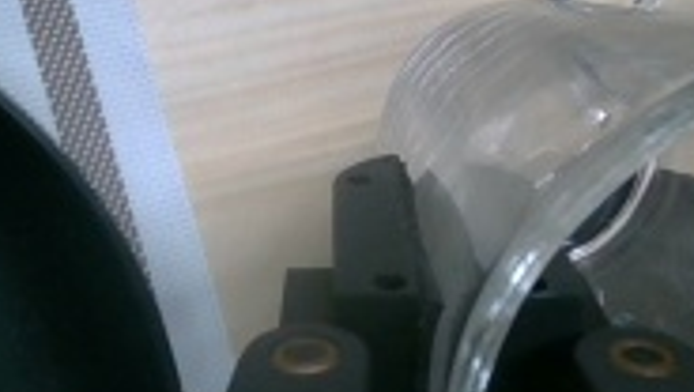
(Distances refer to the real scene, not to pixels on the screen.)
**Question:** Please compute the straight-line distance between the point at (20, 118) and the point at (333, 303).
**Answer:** 105 millimetres.

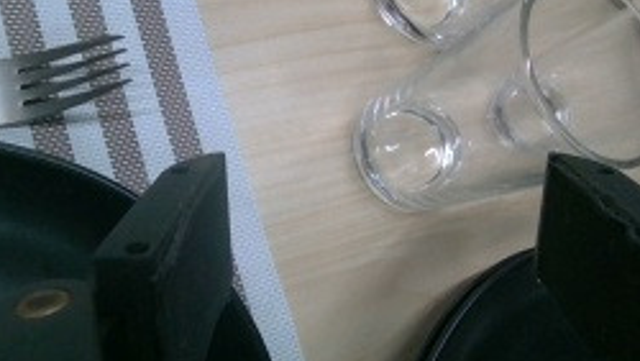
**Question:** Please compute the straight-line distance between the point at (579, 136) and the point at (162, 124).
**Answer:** 155 millimetres.

